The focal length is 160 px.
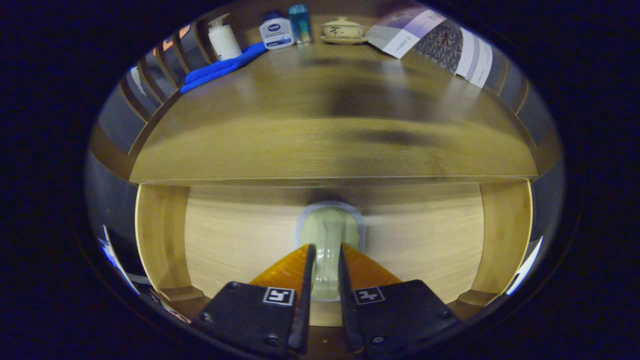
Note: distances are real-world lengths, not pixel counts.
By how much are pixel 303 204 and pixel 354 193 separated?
2.49 inches

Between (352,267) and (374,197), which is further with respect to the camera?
(374,197)

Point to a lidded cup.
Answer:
(341,29)

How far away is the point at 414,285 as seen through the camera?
0.211 ft

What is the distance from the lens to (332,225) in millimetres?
151

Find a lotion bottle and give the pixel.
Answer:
(276, 33)

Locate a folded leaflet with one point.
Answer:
[435, 43]

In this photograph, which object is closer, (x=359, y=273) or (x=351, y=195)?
(x=359, y=273)

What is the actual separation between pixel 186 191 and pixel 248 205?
0.137 metres

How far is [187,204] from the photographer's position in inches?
8.03

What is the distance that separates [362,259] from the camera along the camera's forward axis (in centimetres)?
11.2

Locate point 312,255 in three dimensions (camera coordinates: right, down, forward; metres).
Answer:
(-0.011, 0.065, 0.125)

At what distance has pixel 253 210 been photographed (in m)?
0.198

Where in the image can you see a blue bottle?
[299,23]

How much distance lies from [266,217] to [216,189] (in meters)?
0.101

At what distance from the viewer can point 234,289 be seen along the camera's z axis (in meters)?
0.060

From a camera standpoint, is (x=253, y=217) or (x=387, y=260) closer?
(x=387, y=260)

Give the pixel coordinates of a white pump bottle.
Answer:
(224, 40)

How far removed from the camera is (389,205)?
7.36 inches

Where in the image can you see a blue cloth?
(220, 68)

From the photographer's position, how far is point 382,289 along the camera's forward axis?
0.066 metres

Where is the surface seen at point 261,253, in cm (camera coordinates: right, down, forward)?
(-8.0, 9.6, 18.0)

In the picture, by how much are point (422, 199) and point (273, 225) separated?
195 millimetres
